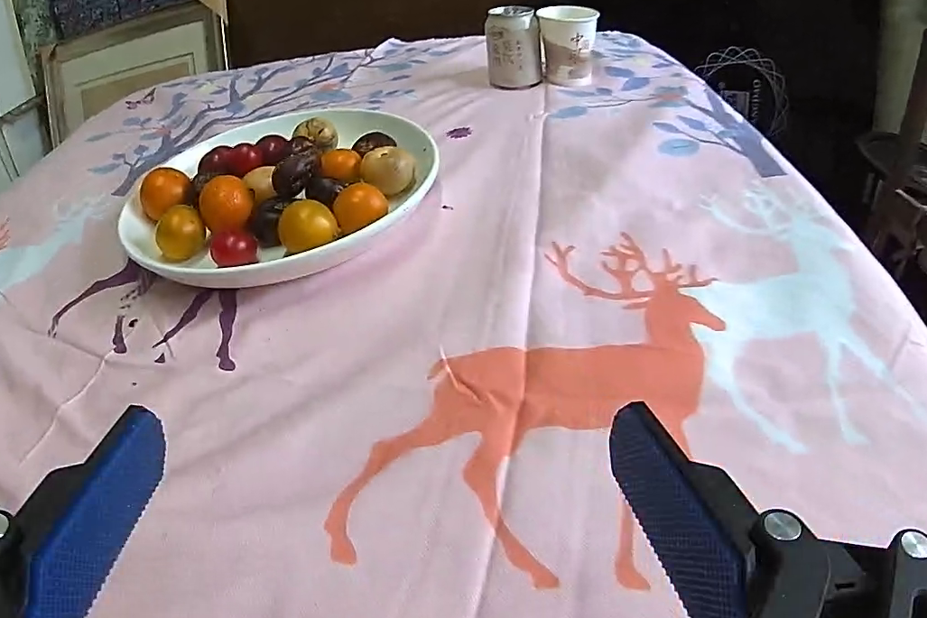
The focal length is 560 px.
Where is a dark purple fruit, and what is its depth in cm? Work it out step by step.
Location: (292, 173)
Opposite edges: (275, 191), (315, 151)
Apparent size = √((315 - 275)² + (191 - 151)²) = 57 px
Real size ≈ 4.3 cm
Depth = focal length × real size / apparent size = 560 × 4.3 / 57 = 42.2 cm
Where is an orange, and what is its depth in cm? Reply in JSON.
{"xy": [227, 202], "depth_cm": 38.6}
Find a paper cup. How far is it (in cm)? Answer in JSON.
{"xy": [568, 27], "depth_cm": 55.9}
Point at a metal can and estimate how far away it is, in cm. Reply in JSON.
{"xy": [513, 35], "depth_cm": 58.7}
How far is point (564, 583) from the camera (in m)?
0.169
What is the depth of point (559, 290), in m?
0.317
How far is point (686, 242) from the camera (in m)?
0.332
